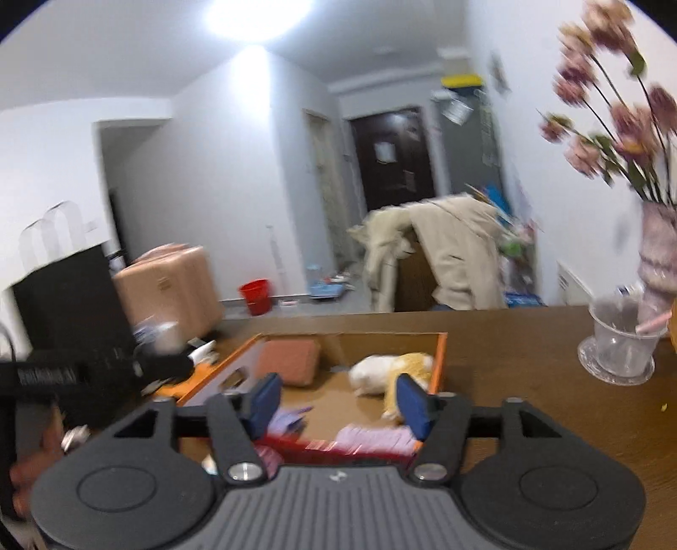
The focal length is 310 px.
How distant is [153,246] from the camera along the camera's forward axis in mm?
3545

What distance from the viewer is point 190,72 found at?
227.8 cm

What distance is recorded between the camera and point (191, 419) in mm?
82

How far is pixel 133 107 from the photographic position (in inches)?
89.71

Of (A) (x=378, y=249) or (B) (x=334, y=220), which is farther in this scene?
(B) (x=334, y=220)

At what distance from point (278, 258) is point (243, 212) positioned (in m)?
0.587

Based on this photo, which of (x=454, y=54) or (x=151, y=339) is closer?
(x=151, y=339)

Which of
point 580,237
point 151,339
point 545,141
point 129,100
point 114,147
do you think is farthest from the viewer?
point 114,147

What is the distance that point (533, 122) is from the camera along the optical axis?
1.175 metres

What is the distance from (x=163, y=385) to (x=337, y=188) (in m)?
3.819

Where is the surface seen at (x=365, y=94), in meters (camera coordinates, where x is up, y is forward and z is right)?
(3.128, 3.909, 0.378)

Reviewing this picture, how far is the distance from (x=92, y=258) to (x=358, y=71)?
429.7cm

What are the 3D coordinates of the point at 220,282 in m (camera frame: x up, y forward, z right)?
(0.260, 3.366, -1.354)

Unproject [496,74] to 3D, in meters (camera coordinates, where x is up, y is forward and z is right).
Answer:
(1.584, 1.518, 1.067)

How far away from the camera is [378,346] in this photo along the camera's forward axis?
477 mm

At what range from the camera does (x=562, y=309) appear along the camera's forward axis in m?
0.528

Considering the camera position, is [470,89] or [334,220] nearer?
[470,89]

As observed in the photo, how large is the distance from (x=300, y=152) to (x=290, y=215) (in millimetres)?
795

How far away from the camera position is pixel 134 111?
2312 millimetres

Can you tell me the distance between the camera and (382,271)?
1.160 m

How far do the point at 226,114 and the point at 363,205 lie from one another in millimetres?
2613

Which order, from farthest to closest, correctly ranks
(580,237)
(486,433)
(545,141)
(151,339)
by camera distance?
(545,141) → (580,237) → (151,339) → (486,433)

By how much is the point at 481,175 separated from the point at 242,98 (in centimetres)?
237.8
